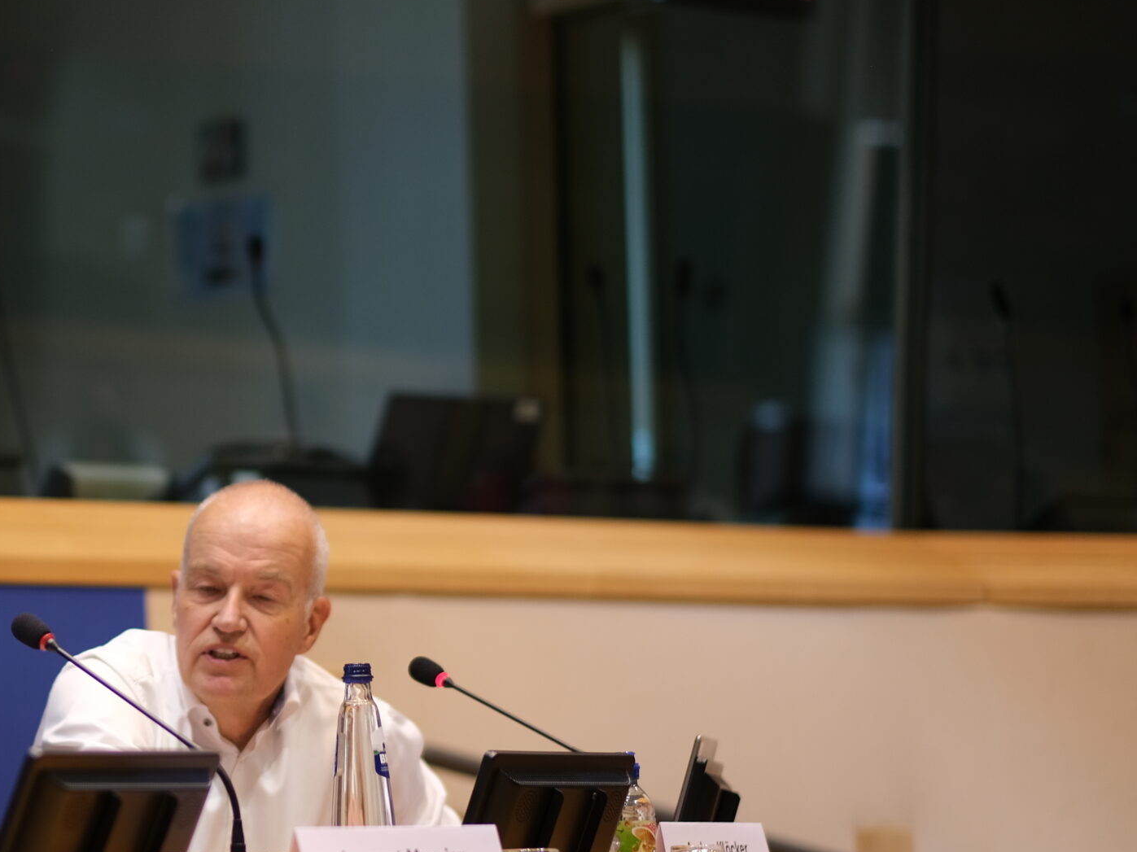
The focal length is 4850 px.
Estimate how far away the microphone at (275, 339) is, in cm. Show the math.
Edge pixels: (250, 234), (297, 447)
Physical size across the view ≈ 37.2 cm
Size in pixels = sqrt((297 - 250)^2 + (447 - 234)^2) = 218 px
Depth = focal length * physical size / size in pixels = 4850 * 37.2 / 218 = 827.6 cm
